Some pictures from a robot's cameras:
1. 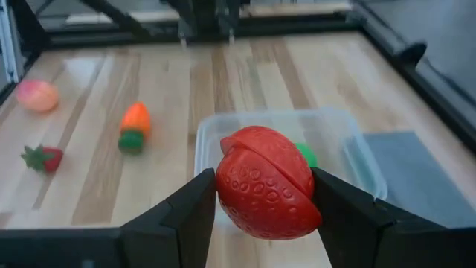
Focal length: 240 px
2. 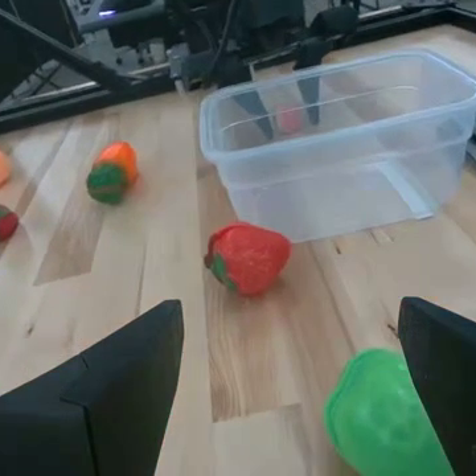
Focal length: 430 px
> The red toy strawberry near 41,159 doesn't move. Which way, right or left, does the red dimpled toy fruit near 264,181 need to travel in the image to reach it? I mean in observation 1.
left
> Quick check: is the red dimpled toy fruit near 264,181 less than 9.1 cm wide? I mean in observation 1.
yes
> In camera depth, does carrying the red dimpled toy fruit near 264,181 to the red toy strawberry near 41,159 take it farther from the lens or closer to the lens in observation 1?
farther
